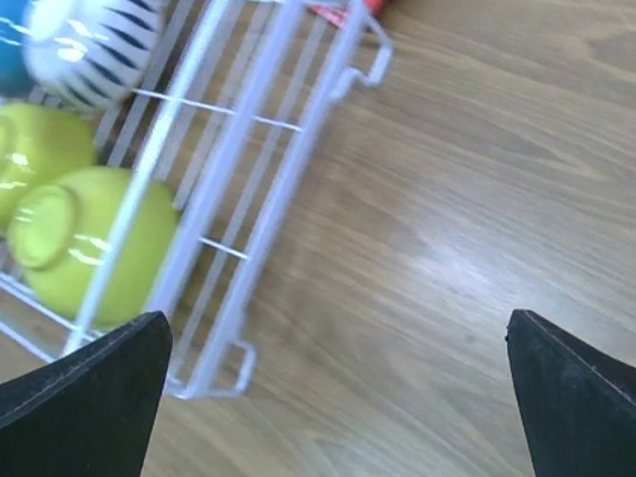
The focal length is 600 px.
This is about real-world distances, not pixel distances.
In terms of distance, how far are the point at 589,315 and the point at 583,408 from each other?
22.2 cm

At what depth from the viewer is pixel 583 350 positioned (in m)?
0.106

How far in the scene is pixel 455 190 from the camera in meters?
0.352

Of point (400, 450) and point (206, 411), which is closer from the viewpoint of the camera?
point (400, 450)

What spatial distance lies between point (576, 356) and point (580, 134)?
253 mm

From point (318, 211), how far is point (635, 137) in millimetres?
195

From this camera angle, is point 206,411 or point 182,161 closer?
point 206,411

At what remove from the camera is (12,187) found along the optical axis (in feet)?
1.389

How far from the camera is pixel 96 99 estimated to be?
1.479 feet

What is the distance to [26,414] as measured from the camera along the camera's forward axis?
0.089 meters

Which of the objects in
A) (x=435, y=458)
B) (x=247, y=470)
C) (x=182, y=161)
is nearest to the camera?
(x=435, y=458)

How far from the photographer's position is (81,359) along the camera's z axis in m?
0.113

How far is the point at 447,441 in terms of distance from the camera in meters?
0.315

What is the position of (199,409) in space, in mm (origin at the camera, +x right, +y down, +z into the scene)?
(-79, 115, 404)

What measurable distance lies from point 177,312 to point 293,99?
175mm

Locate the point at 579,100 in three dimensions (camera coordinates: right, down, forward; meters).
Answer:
(0.148, -0.078, 0.327)

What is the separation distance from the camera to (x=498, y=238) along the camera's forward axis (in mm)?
330

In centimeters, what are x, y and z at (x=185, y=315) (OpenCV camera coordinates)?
(-9.4, 5.5, 43.0)

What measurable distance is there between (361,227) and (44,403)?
0.965 feet

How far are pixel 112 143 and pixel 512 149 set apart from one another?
34.4 centimetres

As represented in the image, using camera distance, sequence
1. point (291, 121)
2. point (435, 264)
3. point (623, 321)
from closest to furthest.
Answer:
point (623, 321) → point (435, 264) → point (291, 121)

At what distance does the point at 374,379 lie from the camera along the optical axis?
345 mm

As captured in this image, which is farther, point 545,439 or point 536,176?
point 536,176
